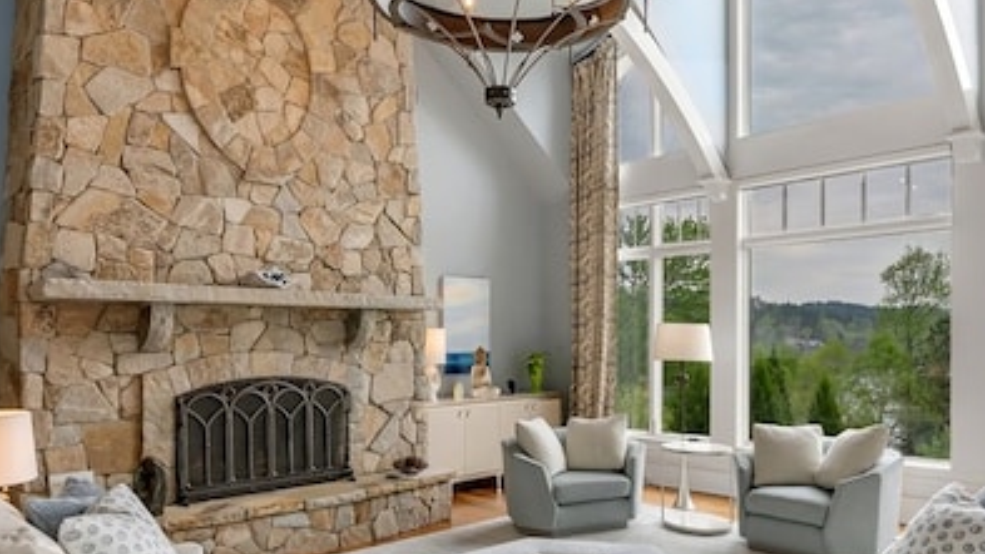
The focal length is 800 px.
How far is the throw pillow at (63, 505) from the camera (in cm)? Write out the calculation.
Opposite edges: (32, 525), (92, 474)
True span ≈ 26.8 cm
Apparent span = √((92 − 32)² + (525 − 474)²) = 79 px
Distance from the camera = focal length × true span / apparent span = 800 × 26.8 / 79 = 271.4 cm
